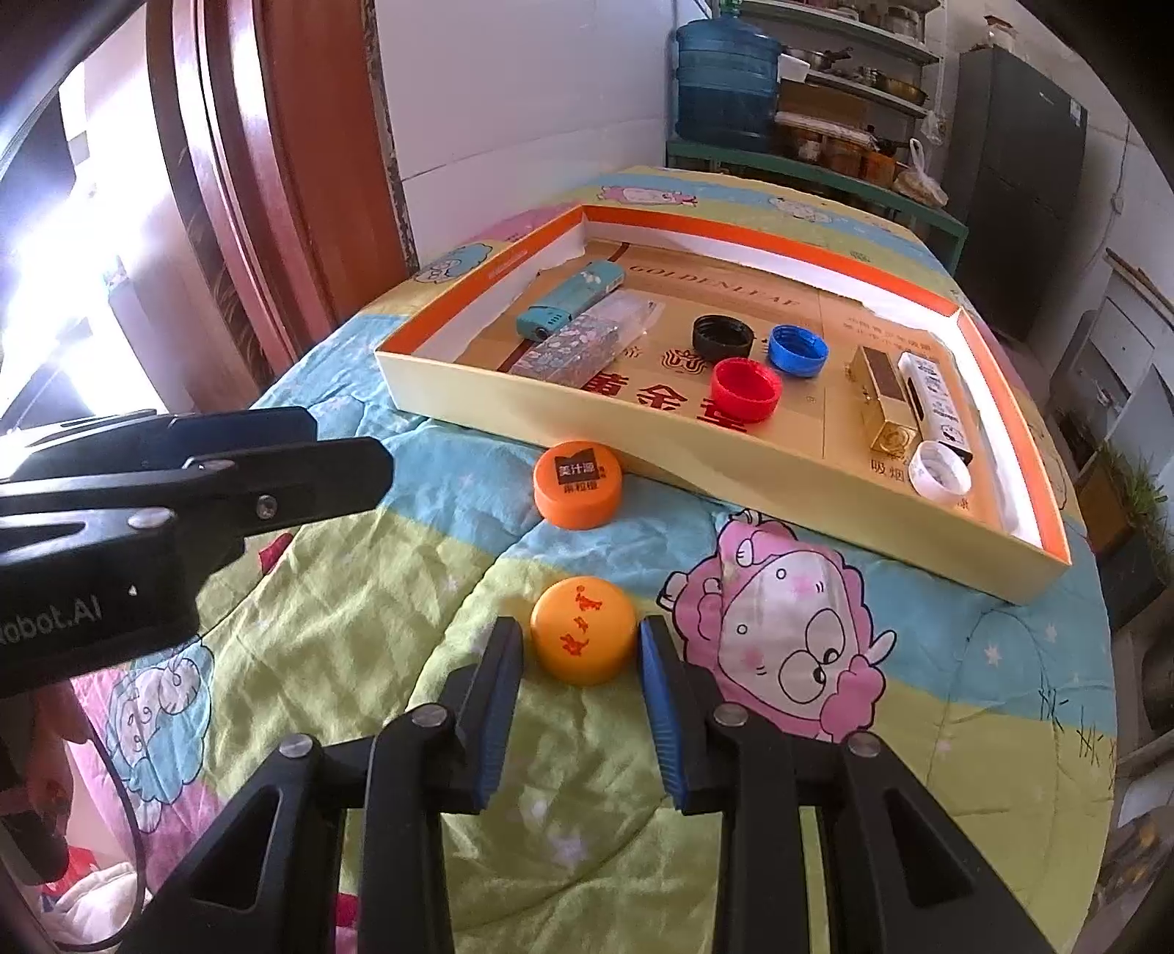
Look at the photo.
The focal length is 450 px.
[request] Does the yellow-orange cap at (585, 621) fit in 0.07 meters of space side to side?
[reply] Yes
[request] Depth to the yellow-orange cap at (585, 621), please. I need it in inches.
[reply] Approx. 4.7 inches
